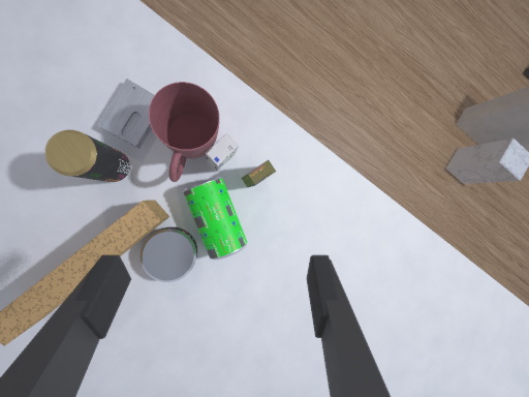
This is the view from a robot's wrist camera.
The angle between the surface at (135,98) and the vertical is 90°.
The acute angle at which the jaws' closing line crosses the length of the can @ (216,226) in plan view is 69°.
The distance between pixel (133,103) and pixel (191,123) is 0.091 m.
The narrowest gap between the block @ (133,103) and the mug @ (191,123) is 0.021 m.
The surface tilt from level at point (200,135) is 0°.
